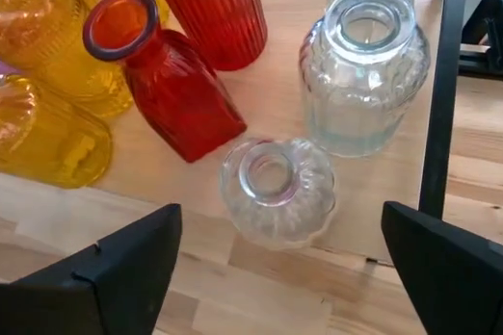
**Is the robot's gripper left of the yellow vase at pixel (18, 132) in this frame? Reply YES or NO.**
NO

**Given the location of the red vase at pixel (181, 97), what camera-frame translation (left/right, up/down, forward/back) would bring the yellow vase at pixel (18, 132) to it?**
right: 9.5 centimeters, up: 1.8 centimeters, back: 0.6 centimeters

